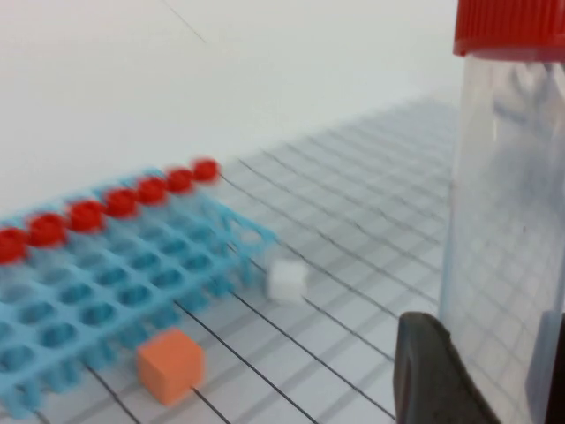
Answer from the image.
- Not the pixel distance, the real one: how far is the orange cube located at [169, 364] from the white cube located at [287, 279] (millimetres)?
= 155
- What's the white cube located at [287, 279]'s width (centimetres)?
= 4.0
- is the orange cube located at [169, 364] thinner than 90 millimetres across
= Yes.
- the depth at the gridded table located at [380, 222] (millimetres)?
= 685
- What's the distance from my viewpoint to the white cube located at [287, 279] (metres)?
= 0.516
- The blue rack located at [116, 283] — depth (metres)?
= 0.469
